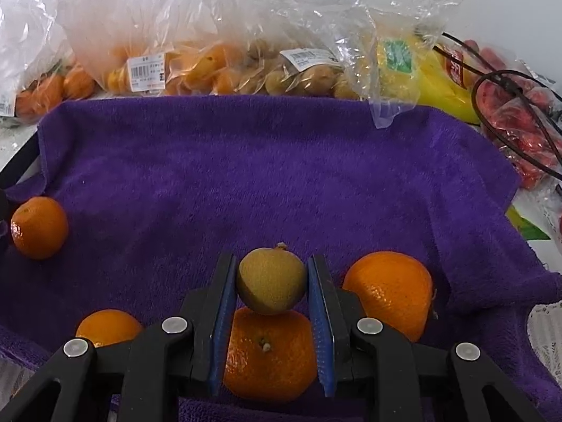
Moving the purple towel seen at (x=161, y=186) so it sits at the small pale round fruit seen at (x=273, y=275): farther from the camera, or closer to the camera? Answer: closer
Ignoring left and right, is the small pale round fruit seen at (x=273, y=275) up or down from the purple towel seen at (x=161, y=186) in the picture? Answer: down
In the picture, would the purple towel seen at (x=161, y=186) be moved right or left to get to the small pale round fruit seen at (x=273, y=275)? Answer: right
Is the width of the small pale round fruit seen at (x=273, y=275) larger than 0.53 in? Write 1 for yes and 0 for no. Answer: 1
